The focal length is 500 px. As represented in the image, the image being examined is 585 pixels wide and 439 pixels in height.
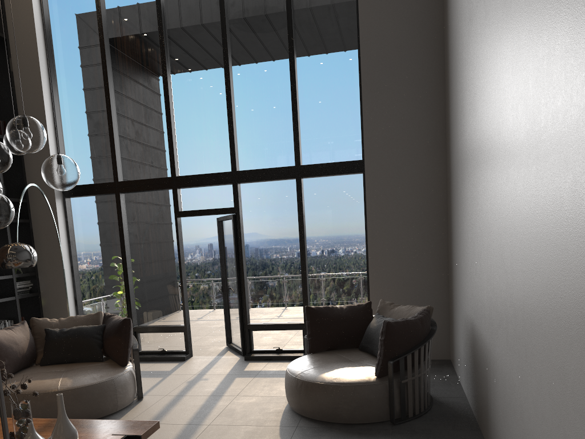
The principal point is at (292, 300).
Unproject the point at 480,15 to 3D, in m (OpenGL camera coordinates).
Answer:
(1.29, 1.96, -3.43)

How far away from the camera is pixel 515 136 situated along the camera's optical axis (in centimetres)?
257

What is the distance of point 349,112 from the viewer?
629cm

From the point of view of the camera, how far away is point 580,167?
1701mm

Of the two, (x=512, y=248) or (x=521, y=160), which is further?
(x=512, y=248)

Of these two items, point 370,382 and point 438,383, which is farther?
point 438,383

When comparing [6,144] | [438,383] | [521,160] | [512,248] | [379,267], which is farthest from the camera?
[379,267]

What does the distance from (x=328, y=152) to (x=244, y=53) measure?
168 centimetres

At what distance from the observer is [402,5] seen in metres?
5.75

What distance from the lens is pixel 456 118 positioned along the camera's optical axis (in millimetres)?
4871

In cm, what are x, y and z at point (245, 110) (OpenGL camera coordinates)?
(-61, 250, -654)

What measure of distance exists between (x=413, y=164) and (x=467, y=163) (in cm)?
177

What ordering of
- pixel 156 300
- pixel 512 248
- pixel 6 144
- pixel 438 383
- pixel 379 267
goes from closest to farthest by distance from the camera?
pixel 512 248, pixel 6 144, pixel 438 383, pixel 379 267, pixel 156 300

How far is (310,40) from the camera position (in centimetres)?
626

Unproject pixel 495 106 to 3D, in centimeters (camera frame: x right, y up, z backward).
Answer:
(124, 119, -306)

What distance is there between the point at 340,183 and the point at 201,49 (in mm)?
2543

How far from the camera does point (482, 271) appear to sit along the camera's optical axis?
3695 mm

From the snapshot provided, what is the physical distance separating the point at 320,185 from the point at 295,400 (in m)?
3.11

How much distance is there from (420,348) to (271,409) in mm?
1513

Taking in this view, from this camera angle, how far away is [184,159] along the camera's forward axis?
6799mm

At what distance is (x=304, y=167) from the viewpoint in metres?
6.39

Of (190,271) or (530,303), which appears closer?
(530,303)

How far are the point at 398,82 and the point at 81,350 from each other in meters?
4.70
